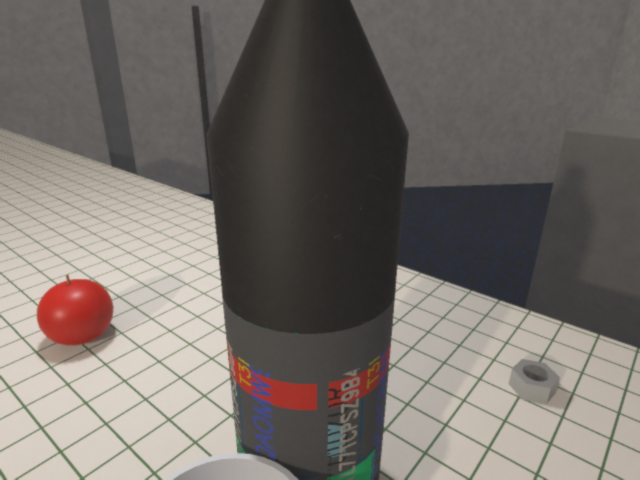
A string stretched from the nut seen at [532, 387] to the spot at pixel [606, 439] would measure 2.3 inches.
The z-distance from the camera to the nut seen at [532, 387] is 14.2 inches.
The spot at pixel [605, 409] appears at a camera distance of 14.2 inches.
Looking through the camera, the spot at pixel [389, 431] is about 13.3 inches away.
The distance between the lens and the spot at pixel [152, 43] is 127.9 inches.
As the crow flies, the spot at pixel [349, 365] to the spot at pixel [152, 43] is 141.6 inches.
